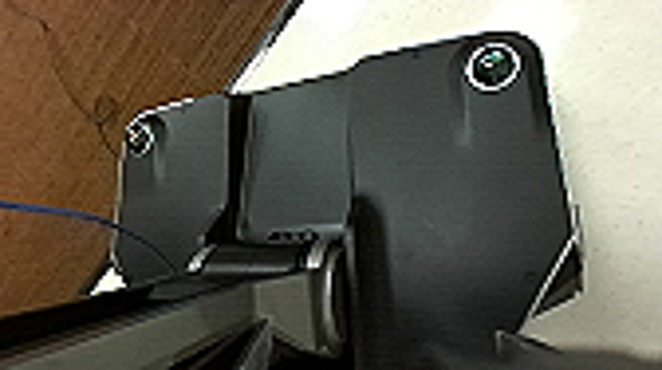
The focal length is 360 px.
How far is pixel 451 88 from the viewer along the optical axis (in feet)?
1.35

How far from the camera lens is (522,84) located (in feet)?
1.26

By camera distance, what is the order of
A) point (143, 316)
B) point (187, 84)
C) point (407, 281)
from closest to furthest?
point (143, 316) → point (407, 281) → point (187, 84)

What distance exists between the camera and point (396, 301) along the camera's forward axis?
0.38 m

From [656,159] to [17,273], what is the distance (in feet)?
5.36

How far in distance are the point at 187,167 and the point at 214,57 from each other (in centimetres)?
50.2

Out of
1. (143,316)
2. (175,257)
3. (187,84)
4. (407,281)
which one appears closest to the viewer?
(143,316)

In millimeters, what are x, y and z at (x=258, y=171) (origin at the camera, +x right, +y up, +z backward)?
(-108, 21, -535)

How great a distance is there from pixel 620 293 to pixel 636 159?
221 millimetres

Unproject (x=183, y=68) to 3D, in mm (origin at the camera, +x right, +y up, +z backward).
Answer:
(-401, 318, -973)

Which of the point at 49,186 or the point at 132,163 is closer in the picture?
the point at 132,163

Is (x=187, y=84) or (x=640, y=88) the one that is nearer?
(x=640, y=88)

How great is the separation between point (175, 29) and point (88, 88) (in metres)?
0.36

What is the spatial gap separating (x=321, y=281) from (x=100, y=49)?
1.15 metres

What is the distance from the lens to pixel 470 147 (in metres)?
0.40

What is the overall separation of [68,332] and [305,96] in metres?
0.44

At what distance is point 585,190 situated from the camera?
59.8cm

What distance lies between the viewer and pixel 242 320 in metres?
0.24

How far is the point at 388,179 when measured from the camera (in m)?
0.41

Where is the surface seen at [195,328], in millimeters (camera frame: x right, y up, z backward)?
(-77, -82, -202)

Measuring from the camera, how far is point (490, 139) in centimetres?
39.0

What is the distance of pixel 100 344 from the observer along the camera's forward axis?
0.520 ft

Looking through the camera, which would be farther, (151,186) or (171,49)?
(171,49)
